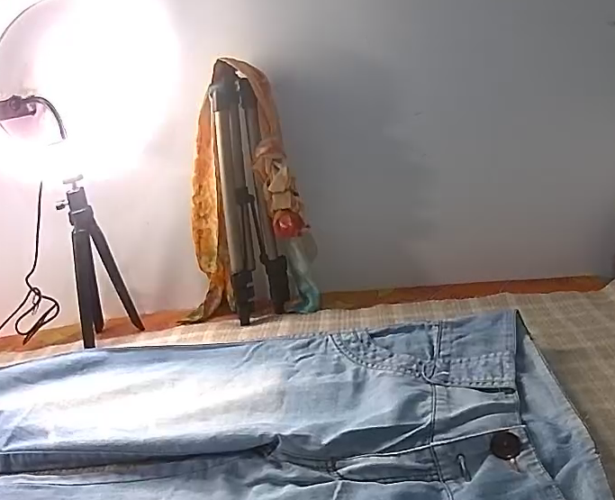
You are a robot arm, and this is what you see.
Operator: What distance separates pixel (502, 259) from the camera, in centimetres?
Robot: Looks like 74.3 centimetres.
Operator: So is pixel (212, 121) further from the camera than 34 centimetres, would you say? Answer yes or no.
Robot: Yes
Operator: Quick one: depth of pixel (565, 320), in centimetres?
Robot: About 58.9 centimetres.
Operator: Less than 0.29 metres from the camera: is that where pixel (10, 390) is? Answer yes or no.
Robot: No
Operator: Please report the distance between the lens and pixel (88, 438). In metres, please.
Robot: 0.463 metres or so.
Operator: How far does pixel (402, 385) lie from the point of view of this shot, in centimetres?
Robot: Maybe 47.1 centimetres.
